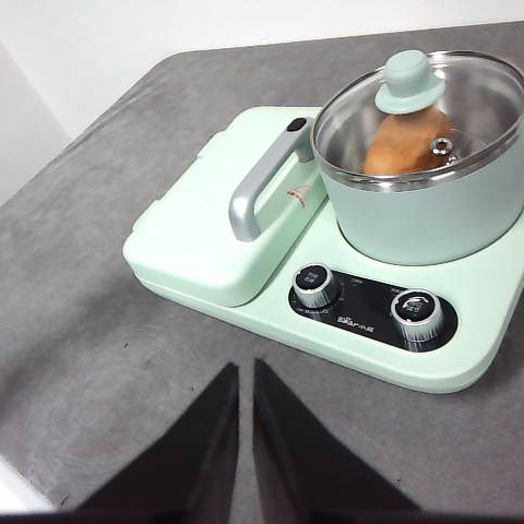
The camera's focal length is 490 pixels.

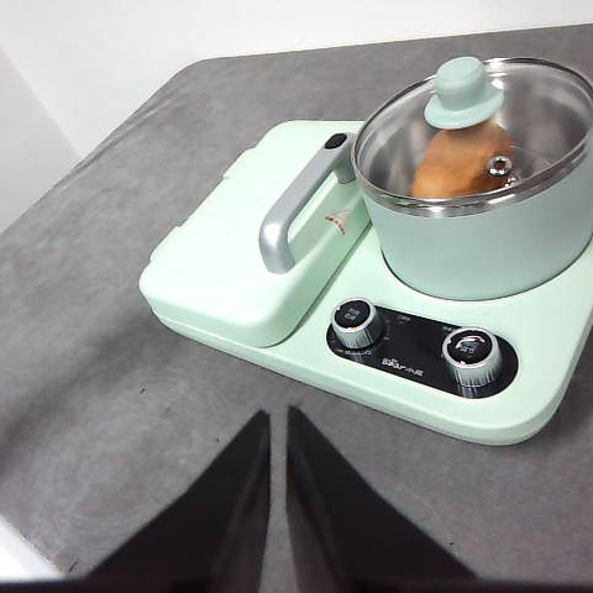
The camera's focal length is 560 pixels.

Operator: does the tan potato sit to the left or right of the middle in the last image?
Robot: right
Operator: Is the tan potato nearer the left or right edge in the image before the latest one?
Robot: right
